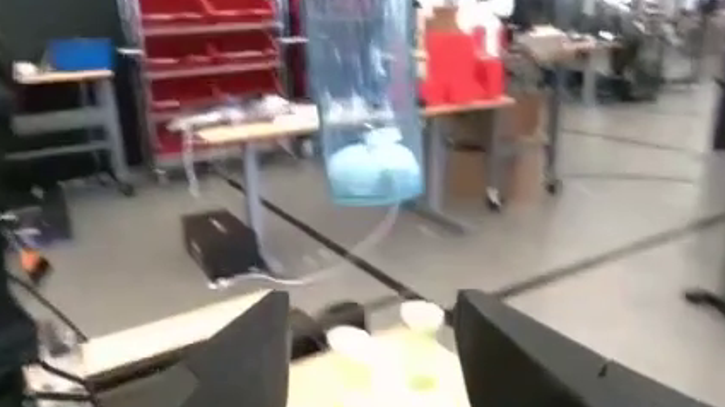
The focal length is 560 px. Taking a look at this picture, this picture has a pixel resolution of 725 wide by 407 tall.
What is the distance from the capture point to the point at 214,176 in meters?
4.378

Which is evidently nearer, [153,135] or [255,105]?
[255,105]

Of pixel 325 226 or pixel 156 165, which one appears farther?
pixel 156 165

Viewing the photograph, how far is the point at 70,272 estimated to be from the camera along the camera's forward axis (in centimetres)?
286.2

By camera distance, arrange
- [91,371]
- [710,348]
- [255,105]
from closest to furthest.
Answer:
[91,371], [710,348], [255,105]

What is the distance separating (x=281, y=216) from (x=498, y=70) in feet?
5.392

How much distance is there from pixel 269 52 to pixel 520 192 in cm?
228.8

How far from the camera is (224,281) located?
2.762m

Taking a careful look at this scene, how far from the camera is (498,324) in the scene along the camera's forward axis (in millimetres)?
88

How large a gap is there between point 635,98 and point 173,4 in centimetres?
470.8

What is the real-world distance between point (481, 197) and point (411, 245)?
815mm

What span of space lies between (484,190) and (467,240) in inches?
21.48

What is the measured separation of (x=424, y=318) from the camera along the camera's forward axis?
409 mm

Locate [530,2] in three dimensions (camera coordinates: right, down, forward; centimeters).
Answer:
(160.1, -192.9, 548.1)

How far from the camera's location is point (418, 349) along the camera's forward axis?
1.535 ft

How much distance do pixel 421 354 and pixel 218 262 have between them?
7.920 ft

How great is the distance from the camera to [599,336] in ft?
7.796

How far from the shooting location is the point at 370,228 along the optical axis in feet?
11.479

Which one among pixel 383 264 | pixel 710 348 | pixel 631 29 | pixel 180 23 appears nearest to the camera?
pixel 710 348

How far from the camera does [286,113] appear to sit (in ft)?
8.991

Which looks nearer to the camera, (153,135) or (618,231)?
(618,231)

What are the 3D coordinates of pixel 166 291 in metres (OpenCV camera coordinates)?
(-0.969, 0.434, 2.643)

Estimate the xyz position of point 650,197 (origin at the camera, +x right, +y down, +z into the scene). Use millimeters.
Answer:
(1958, -39, 3931)
